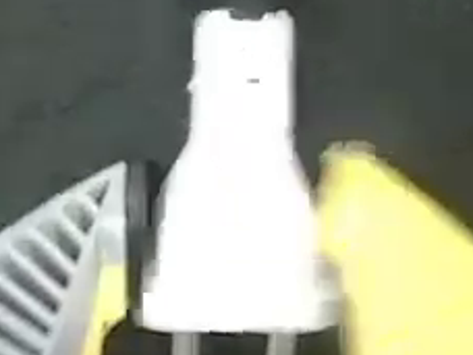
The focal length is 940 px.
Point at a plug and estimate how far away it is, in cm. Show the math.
Position in the image: (237, 104)
Opposite edges: (236, 333), (250, 18)
Apparent size = √((250 - 236)² + (333 - 18)²) = 315 px
True size ≈ 3.8 cm
Depth = focal length × true size / apparent size = 940 × 3.8 / 315 = 11.3 cm
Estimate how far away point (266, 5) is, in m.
0.12
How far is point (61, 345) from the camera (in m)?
0.10
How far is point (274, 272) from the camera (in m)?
0.11
